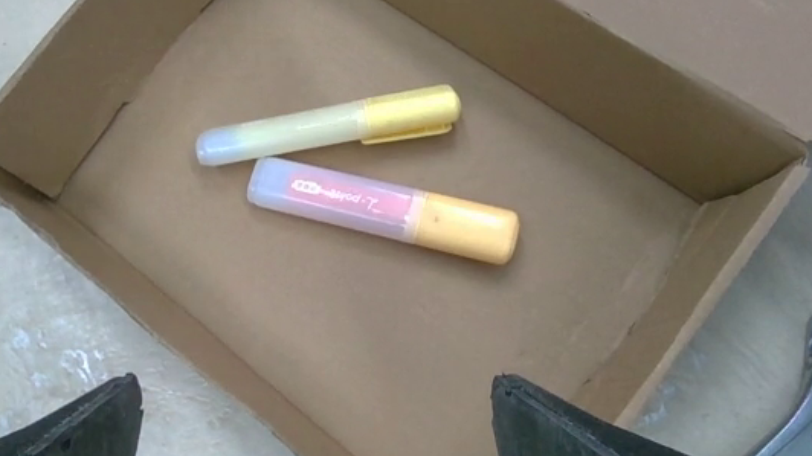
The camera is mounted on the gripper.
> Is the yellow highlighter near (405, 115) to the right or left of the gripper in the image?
right
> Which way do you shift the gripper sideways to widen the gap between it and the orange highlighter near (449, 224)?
left
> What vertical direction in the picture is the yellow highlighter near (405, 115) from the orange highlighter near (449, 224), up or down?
up
